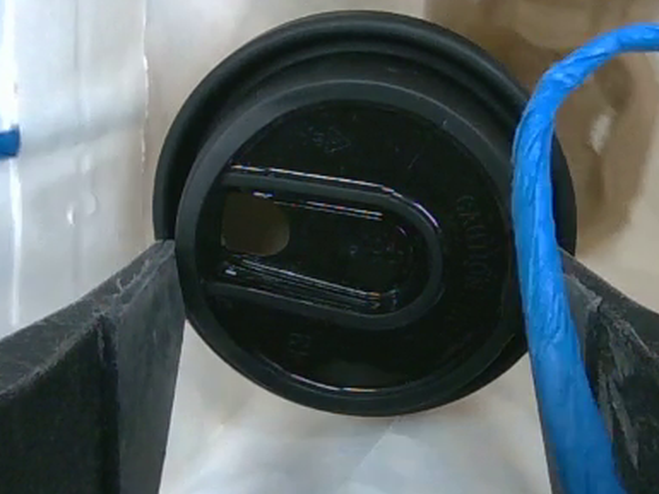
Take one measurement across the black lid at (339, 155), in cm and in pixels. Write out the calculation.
Physical size: about 8.0 cm
Opposite edges: (339, 14), (339, 411)
Apparent size = 411 - 14 = 397 px
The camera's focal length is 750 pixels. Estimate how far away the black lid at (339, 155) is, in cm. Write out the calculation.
Distance = focal length * physical size / apparent size = 750 * 8.0 / 397 = 15.1 cm
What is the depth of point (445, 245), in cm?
14.1
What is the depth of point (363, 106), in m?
0.136
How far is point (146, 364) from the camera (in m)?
0.114
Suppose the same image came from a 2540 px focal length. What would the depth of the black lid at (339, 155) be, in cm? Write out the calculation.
Distance = focal length * physical size / apparent size = 2540 * 8.0 / 397 = 51.2 cm
